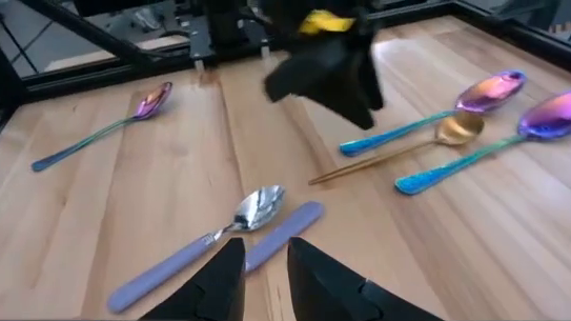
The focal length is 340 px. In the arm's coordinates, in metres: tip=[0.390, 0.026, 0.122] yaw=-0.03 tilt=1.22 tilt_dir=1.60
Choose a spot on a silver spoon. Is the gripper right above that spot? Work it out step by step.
Silver spoon: pixel (246, 215)
Where the gripper would land: below the image
Gap right in the image: about -0.023 m
Gap up in the image: about 0.134 m
Image right, in the arm's axes = (cos(yaw), sin(yaw)) = (cos(-0.03), sin(-0.03)) = (1.000, -0.030)
Image up, in the arm's axes = (-sin(yaw), cos(yaw)) = (0.030, 1.000)
Move = gap right * image right + gap up * image up = -0.023 * (1.000, -0.030) + 0.134 * (0.030, 1.000) = (-0.019, 0.135) m
New position = tip + move = (0.390, 0.026) + (-0.019, 0.135) = (0.371, 0.161) m
Distance to move = sqrt((-0.019)^2 + 0.135^2) = 0.136 m
Lined up (within 0.02 m)? 0.136 >= 0.02, so no
